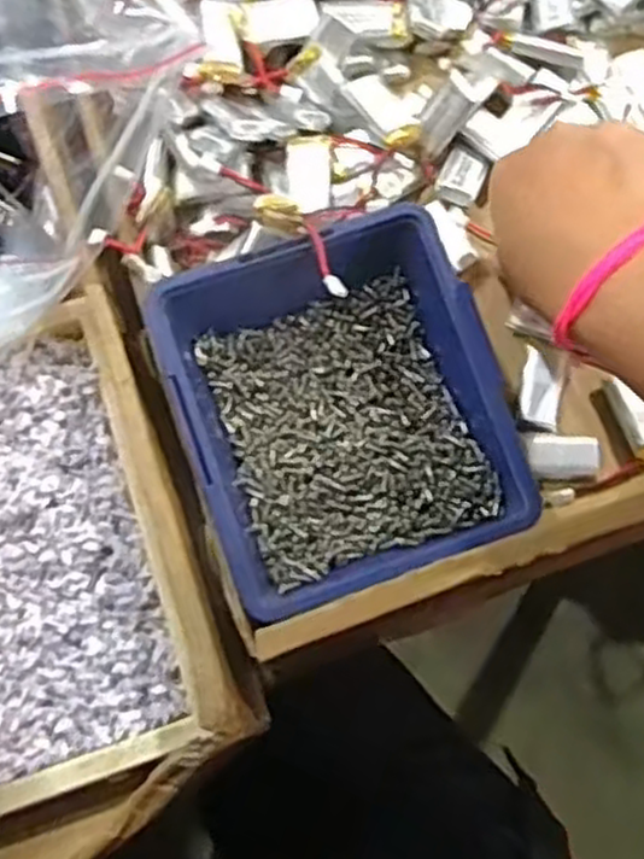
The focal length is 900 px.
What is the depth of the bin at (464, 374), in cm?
36.6
